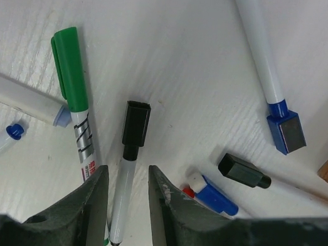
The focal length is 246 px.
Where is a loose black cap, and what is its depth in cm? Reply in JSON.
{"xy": [243, 170], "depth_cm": 14.7}
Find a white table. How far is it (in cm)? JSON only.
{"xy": [190, 46], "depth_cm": 12.9}
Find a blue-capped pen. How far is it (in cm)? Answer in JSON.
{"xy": [265, 61], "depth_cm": 12.8}
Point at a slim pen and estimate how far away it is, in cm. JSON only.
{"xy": [125, 177], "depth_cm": 15.1}
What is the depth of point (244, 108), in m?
0.144
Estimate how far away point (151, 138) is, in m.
0.149
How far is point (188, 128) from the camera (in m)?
0.147
